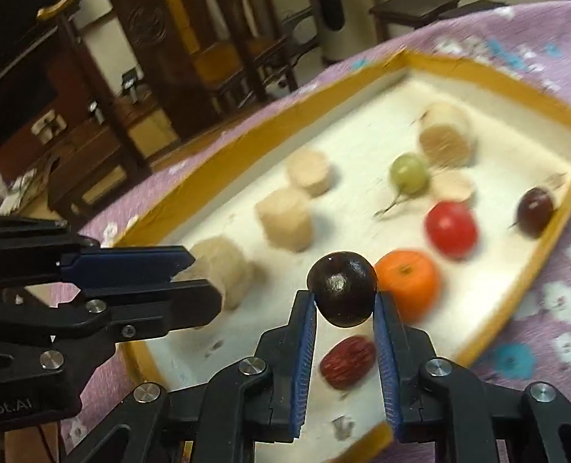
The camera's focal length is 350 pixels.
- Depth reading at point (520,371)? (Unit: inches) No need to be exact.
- 5 inches
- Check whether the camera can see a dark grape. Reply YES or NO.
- YES
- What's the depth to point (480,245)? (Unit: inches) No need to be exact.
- 7 inches
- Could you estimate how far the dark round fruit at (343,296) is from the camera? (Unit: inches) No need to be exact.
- 5 inches
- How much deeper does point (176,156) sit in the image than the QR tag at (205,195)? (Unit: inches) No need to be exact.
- not in this picture
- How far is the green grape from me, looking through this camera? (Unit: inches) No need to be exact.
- 8 inches
